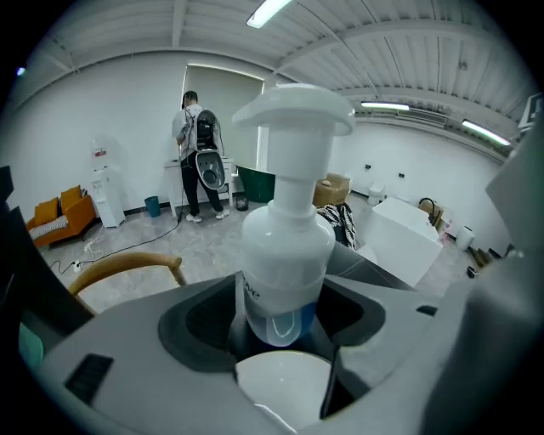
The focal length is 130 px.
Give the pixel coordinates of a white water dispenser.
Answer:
(104, 182)

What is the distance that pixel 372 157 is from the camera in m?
3.39

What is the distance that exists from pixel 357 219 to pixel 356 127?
357.5 cm

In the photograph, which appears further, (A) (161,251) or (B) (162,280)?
(A) (161,251)

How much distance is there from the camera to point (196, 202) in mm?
1486

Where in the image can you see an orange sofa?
(56, 216)

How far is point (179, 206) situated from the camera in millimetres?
1798

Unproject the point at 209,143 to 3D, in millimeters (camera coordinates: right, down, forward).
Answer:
(-762, -859, 1297)

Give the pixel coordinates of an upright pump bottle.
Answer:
[285, 254]

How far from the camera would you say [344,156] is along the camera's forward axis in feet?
13.50

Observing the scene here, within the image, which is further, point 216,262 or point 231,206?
point 231,206

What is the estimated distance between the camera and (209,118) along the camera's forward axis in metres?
1.13

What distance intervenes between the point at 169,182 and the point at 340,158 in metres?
5.07

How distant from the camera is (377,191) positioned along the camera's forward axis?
3.09 m

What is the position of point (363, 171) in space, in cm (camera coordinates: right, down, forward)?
(305.6, -154.1, 375.4)

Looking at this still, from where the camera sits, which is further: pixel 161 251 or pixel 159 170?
pixel 159 170

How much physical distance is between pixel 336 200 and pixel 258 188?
4.797ft

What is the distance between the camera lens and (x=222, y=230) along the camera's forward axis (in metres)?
1.48

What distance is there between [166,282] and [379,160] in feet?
17.85

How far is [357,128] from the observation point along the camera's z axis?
136.04 inches
